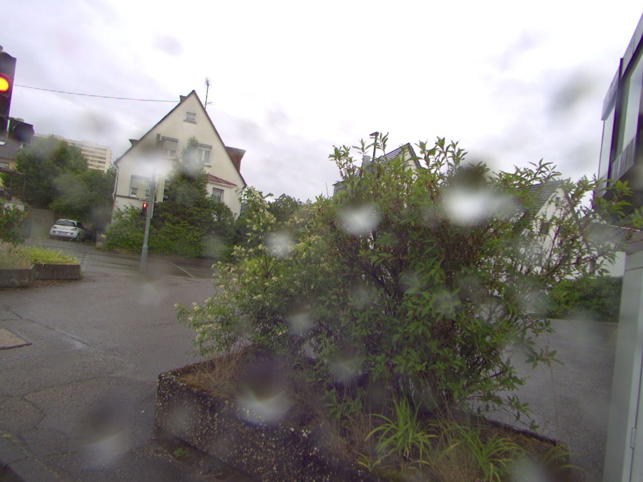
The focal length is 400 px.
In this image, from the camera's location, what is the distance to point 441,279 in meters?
2.02

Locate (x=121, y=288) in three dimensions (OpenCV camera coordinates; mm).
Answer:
(-4304, 992, 8447)

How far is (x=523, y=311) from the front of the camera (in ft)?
7.61

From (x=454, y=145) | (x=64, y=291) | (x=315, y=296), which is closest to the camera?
(x=454, y=145)

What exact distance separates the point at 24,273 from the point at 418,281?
24.7ft

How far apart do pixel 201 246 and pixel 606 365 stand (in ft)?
71.8

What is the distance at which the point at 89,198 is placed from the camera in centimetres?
2885

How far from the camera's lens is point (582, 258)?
2135 millimetres

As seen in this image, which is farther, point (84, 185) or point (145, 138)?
point (84, 185)

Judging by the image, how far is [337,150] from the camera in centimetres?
251

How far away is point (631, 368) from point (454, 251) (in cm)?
602

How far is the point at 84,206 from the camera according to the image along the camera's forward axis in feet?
94.1

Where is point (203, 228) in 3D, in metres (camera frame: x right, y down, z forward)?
(-7.49, -0.78, 25.02)

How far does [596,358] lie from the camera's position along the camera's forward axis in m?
6.50

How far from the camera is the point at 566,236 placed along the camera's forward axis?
2.19 meters

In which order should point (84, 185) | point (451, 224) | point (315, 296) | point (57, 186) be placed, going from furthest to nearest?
point (57, 186), point (84, 185), point (315, 296), point (451, 224)

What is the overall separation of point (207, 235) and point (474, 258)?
25441mm

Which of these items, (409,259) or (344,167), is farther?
(344,167)

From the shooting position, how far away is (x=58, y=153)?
36734mm

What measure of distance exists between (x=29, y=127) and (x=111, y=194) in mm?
27110

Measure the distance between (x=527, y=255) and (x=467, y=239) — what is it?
1.92 ft

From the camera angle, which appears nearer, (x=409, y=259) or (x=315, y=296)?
(x=409, y=259)

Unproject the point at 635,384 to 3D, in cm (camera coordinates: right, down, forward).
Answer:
(413, 182, 524)
